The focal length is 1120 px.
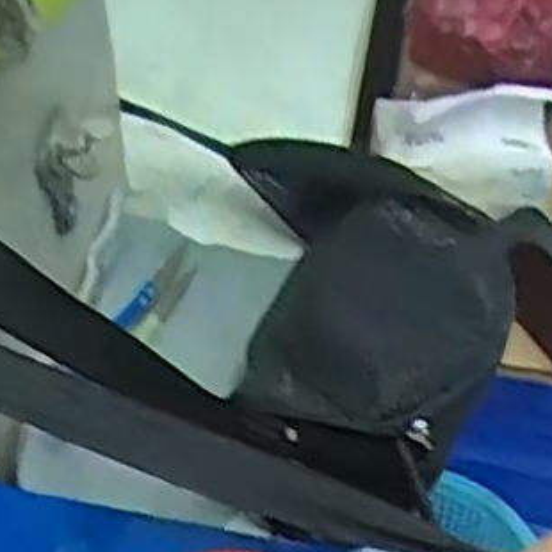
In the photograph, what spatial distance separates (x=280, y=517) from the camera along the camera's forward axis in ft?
1.268

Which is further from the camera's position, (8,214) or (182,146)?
(182,146)

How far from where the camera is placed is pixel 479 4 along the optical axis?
3.434 feet

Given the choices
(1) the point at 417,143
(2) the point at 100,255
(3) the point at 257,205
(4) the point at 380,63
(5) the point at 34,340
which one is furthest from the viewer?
(4) the point at 380,63

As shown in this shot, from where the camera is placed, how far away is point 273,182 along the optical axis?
1.812ft

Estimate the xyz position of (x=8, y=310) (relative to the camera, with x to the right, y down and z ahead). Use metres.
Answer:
(-0.088, 0.012, 0.377)

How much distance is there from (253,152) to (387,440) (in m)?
0.198

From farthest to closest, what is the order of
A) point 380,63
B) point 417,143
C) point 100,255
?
1. point 380,63
2. point 417,143
3. point 100,255

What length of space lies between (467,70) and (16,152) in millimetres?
723

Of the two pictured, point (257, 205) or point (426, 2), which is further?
point (426, 2)

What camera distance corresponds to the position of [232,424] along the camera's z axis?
1.309ft

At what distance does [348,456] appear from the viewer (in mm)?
418

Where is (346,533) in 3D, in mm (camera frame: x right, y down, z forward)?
(25, 90, 390)

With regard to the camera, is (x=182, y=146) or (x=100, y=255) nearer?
(x=100, y=255)

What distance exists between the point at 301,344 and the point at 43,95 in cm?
13.8

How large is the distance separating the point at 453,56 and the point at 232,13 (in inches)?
15.43

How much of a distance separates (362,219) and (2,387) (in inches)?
8.40

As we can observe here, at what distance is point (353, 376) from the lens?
1.453 ft

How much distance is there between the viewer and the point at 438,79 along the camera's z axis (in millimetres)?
1127

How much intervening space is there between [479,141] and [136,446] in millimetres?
595

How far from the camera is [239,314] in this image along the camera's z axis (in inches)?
21.13

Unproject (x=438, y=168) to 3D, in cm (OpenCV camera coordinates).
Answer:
(13.4, -8.9, 92.0)

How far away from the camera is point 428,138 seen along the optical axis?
0.897m
